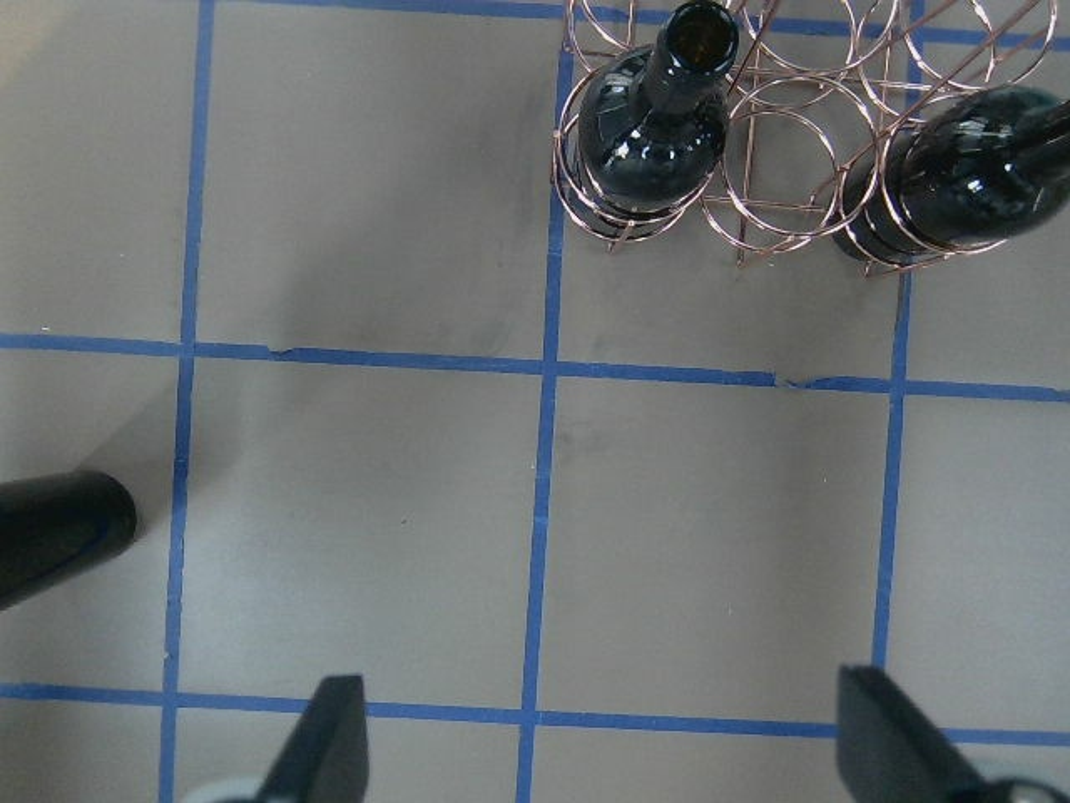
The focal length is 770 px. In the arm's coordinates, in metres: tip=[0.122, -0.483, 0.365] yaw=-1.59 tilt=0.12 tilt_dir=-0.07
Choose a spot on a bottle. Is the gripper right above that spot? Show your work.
Bottle: pixel (978, 176)
Going straight down, the gripper lands at: (556, 503)
Gap right in the picture: about 0.191 m
Gap up in the picture: about 0.164 m
Picture right, in the arm's axes = (cos(yaw), sin(yaw)) = (cos(-1.59), sin(-1.59)) = (-0.019, -1.000)
Picture up, in the arm's axes = (-sin(yaw), cos(yaw)) = (1.000, -0.019)
Move = gap right * picture right + gap up * picture up = 0.191 * (-0.019, -1.000) + 0.164 * (1.000, -0.019) = (0.160, -0.194) m
Goal = tip + move = (0.122, -0.483) + (0.160, -0.194) = (0.282, -0.677) m
Distance to move = sqrt(0.160^2 + (-0.194)^2) = 0.251 m
Lined up (within 0.02 m)? 0.251 >= 0.02, so no
